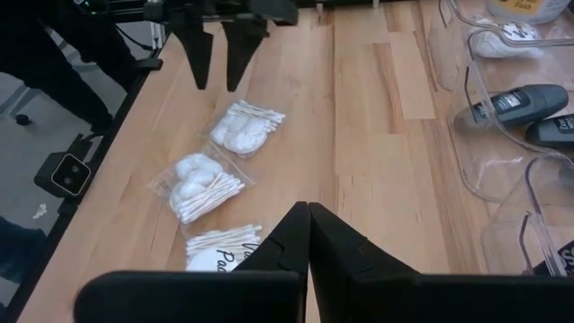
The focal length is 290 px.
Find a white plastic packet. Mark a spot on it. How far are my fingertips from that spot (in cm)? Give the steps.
Where the fingertips would meet: pixel (313, 213), depth ≈ 10.9 cm
White plastic packet: pixel (206, 178), depth ≈ 34.6 cm
Forward = object depth - fingertip depth = 34.6 - 10.9 = 23.7 cm
Right of the fingertips ≈ -10.4 cm
Down from the fingertips ≈ 0.0 cm
Straight-line distance = √(forward² + right² + down²) = √(23.7² + (-10.4)² + 0.0²) = 25.9 cm
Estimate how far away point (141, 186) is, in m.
0.38
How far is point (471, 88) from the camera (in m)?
0.30
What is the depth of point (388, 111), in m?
0.40
